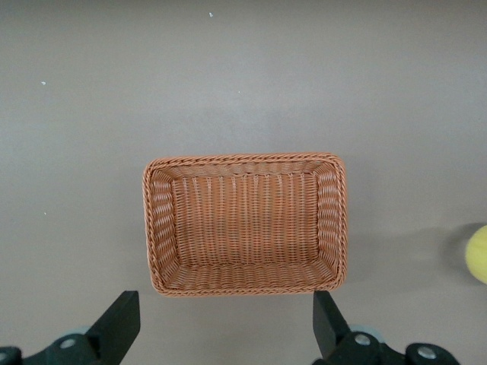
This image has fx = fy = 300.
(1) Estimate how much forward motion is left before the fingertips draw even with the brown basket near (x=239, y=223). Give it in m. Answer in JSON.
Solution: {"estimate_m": 0.392}
